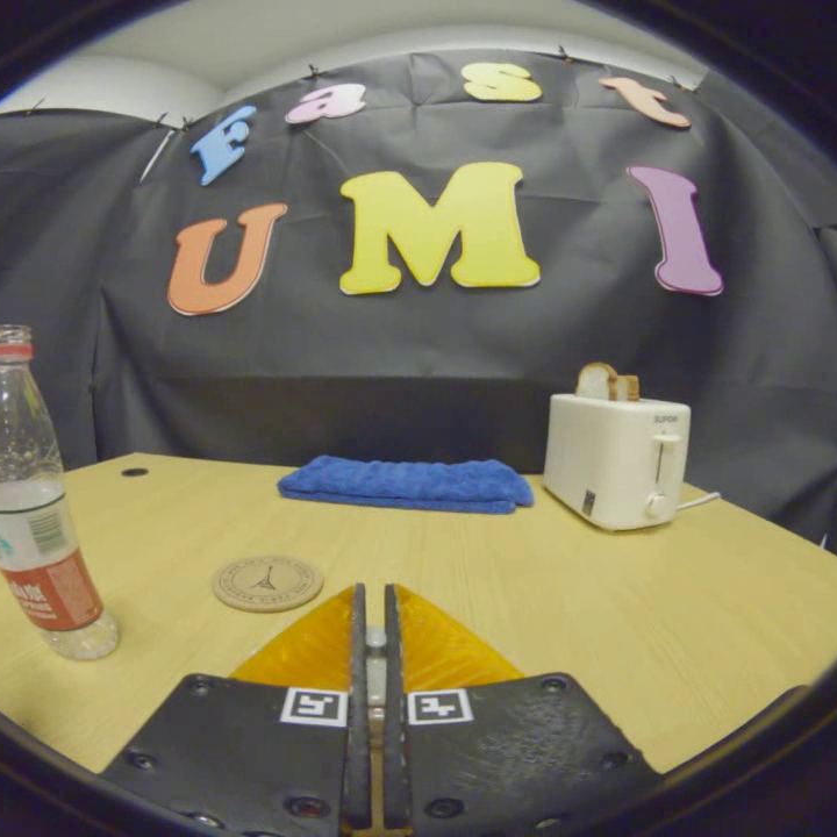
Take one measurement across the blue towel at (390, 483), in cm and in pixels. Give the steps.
Real size ~ 37.3 cm
Edge pixels: (279, 481), (530, 487)
Apparent size = sqrt((530 - 279)**2 + (487 - 481)**2) = 251 px
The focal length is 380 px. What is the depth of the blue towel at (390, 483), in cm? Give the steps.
Depth = focal length * real size / apparent size = 380 * 37.3 / 251 = 56.5 cm
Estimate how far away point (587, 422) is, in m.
0.436
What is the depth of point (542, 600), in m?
0.268
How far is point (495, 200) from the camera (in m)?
0.534
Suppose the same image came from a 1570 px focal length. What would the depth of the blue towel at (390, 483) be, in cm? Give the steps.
Depth = focal length * real size / apparent size = 1570 * 37.3 / 251 = 233.3 cm
